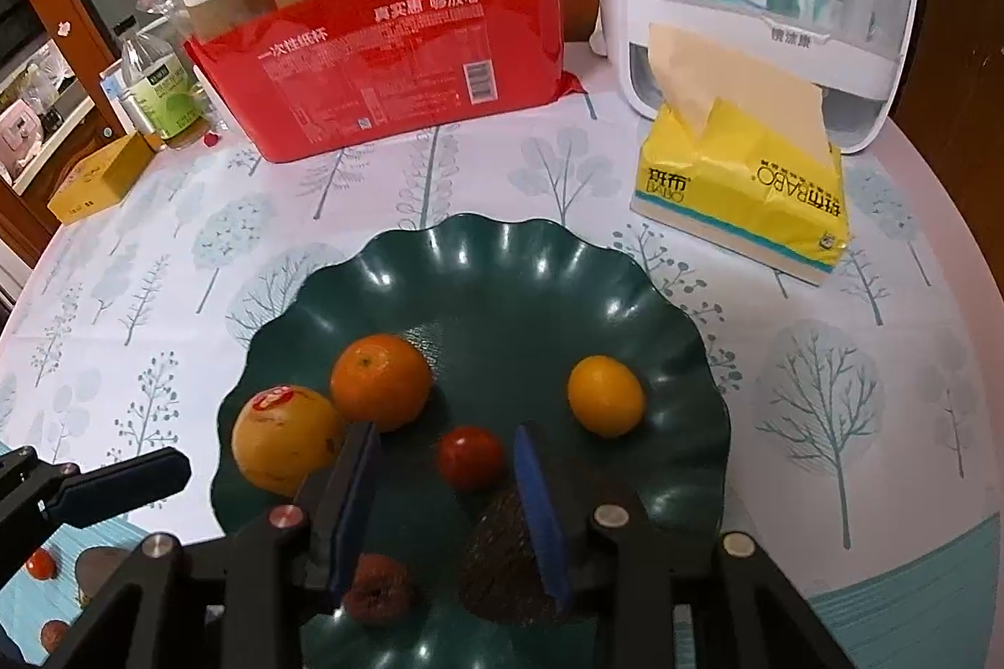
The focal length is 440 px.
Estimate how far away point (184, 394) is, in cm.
25.4
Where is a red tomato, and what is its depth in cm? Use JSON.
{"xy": [472, 458], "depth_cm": 16.8}
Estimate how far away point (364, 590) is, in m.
0.146
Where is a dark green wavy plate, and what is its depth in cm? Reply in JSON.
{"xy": [589, 284], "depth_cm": 21.3}
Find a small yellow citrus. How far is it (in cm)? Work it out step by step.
Pixel: (605, 395)
Edge pixels: (575, 418), (634, 374)
Apparent size = sqrt((634 - 575)^2 + (418 - 374)^2) = 74 px
True size ≈ 3.0 cm
Distance = focal length * true size / apparent size = 440 * 3.0 / 74 = 17.8 cm
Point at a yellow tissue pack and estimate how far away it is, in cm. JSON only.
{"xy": [740, 183], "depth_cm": 18.9}
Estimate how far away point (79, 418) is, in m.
0.265
